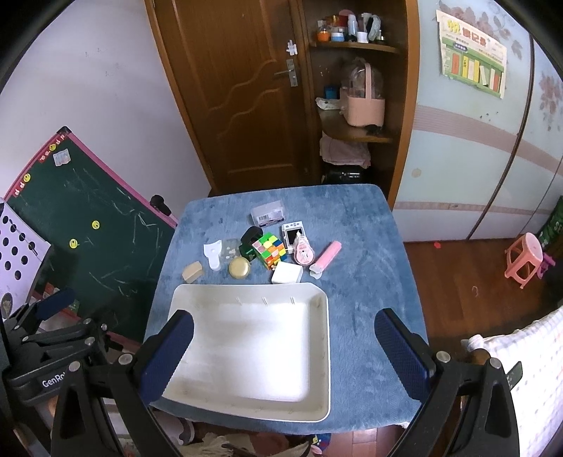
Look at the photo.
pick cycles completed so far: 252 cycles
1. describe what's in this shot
A robot's dark gripper arms reach toward a blue-covered table with an empty white tray and a group of small items including a puzzle cube, with a chalkboard, a brown door and shelves around it.
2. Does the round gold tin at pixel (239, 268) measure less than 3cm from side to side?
No.
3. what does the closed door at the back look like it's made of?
It looks like it's made of brown wood.
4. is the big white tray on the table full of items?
No, the tray is empty.
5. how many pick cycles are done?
252 cycles
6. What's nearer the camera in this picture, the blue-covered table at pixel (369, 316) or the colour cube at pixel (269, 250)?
From the camera's viewpoint, the closer of the blue-covered table at pixel (369, 316) and the colour cube at pixel (269, 250) is the blue-covered table.
